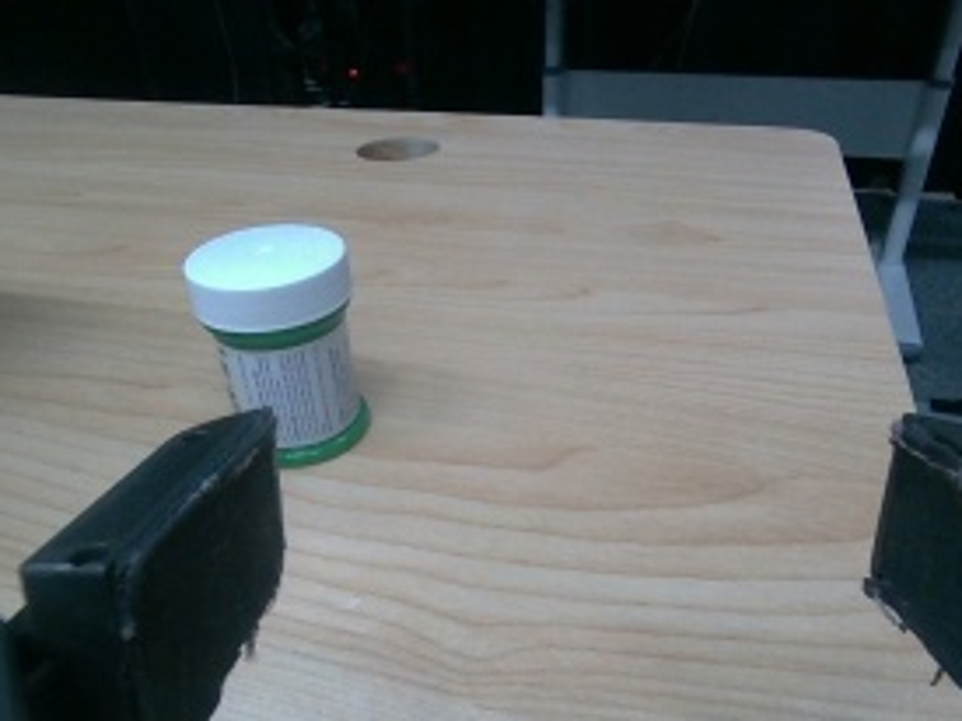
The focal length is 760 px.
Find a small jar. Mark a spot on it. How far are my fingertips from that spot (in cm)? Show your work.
Where the fingertips would meet: at (562, 463), depth ≈ 11.2 cm
Small jar: at (271, 271), depth ≈ 18.3 cm
Forward = object depth - fingertip depth = 18.3 - 11.2 = 7.1 cm
Right of the fingertips ≈ -6.4 cm
Down from the fingertips ≈ -4.2 cm
Distance = √(forward² + right² + down²) = √(7.1² + (-6.4)² + (-4.2)²) = 10.4 cm
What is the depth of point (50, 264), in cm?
32.5
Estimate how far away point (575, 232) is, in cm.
33.8
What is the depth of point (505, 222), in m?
0.350
